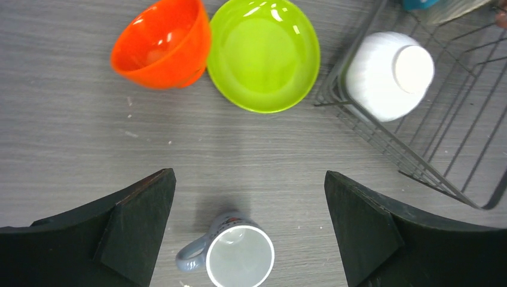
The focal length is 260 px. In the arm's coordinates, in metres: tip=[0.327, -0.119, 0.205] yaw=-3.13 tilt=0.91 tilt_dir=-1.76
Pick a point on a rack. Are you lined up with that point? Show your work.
Rack: at (444, 143)
Going straight down, the gripper lands at: (214, 160)
Error right in the image ~ 0.375 m
Error up in the image ~ 0.023 m
Image right, in the arm's axes = (cos(yaw), sin(yaw)) = (cos(-3.13), sin(-3.13)) = (-1.000, -0.012)
Image up, in the arm's axes = (-sin(yaw), cos(yaw)) = (0.012, -1.000)
Move = error right * image right + error up * image up = 0.375 * (-1.000, -0.012) + 0.023 * (0.012, -1.000) = (-0.375, -0.028) m
Goal = tip + move = (0.327, -0.119) + (-0.375, -0.028) = (-0.048, -0.147) m
Length of the move = sqrt((-0.375)**2 + (-0.028)**2) = 0.376 m
Lined up (within 0.02 m)? 0.376 >= 0.02, so no
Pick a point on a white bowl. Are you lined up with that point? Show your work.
White bowl: at (391, 70)
Going straight down, the gripper lands at: (214, 160)
Error right in the image ~ 0.185 m
Error up in the image ~ 0.102 m
Image right, in the arm's axes = (cos(yaw), sin(yaw)) = (cos(-3.13), sin(-3.13)) = (-1.000, -0.012)
Image up, in the arm's axes = (-sin(yaw), cos(yaw)) = (0.012, -1.000)
Move = error right * image right + error up * image up = 0.185 * (-1.000, -0.012) + 0.102 * (0.012, -1.000) = (-0.184, -0.104) m
Goal = tip + move = (0.327, -0.119) + (-0.184, -0.104) = (0.143, -0.223) m
Length of the move = sqrt((-0.184)**2 + (-0.104)**2) = 0.211 m
Lined up (within 0.02 m)? 0.211 >= 0.02, so no
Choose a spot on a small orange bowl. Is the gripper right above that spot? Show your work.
Small orange bowl: at (161, 49)
Going straight down, the gripper lands at: (214, 160)
Error right in the image ~ -0.063 m
Error up in the image ~ 0.128 m
Image right, in the arm's axes = (cos(yaw), sin(yaw)) = (cos(-3.13), sin(-3.13)) = (-1.000, -0.012)
Image up, in the arm's axes = (-sin(yaw), cos(yaw)) = (0.012, -1.000)
Move = error right * image right + error up * image up = -0.063 * (-1.000, -0.012) + 0.128 * (0.012, -1.000) = (0.065, -0.127) m
Goal = tip + move = (0.327, -0.119) + (0.065, -0.127) = (0.392, -0.246) m
Length of the move = sqrt(0.065**2 + (-0.127)**2) = 0.143 m
Lined up (within 0.02 m)? 0.143 >= 0.02, so no
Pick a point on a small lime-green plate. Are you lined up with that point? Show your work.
Small lime-green plate: at (265, 54)
Going straight down, the gripper lands at: (214, 160)
Error right in the image ~ 0.066 m
Error up in the image ~ 0.140 m
Image right, in the arm's axes = (cos(yaw), sin(yaw)) = (cos(-3.13), sin(-3.13)) = (-1.000, -0.012)
Image up, in the arm's axes = (-sin(yaw), cos(yaw)) = (0.012, -1.000)
Move = error right * image right + error up * image up = 0.066 * (-1.000, -0.012) + 0.140 * (0.012, -1.000) = (-0.064, -0.141) m
Goal = tip + move = (0.327, -0.119) + (-0.064, -0.141) = (0.263, -0.260) m
Length of the move = sqrt((-0.064)**2 + (-0.141)**2) = 0.155 m
Lined up (within 0.02 m)? 0.155 >= 0.02, so no
